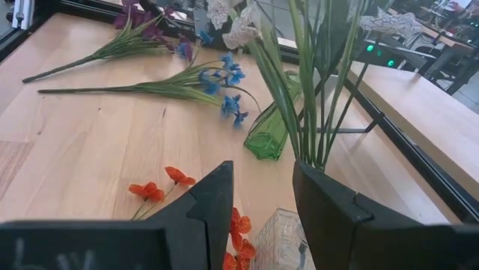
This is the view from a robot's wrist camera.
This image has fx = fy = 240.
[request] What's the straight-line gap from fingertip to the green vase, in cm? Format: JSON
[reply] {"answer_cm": 25.6}
